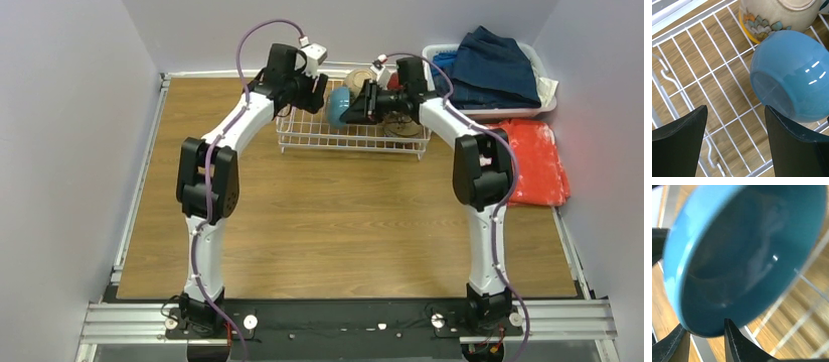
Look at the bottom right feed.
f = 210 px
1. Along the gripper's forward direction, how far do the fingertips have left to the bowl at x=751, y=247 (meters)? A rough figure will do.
approx. 0.06 meters
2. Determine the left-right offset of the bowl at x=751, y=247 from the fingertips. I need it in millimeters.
right by 35 millimeters
